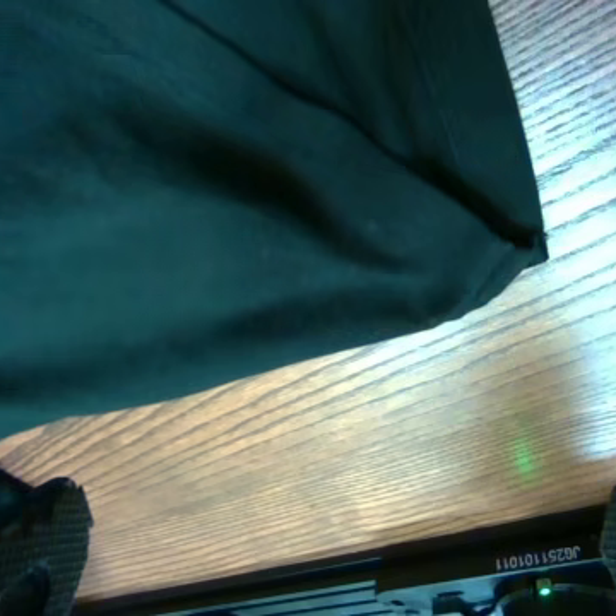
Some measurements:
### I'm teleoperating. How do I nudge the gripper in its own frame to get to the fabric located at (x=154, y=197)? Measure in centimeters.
left by 5.7 / up by 3.2 / forward by 8.9

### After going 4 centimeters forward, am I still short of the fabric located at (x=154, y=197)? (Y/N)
Y

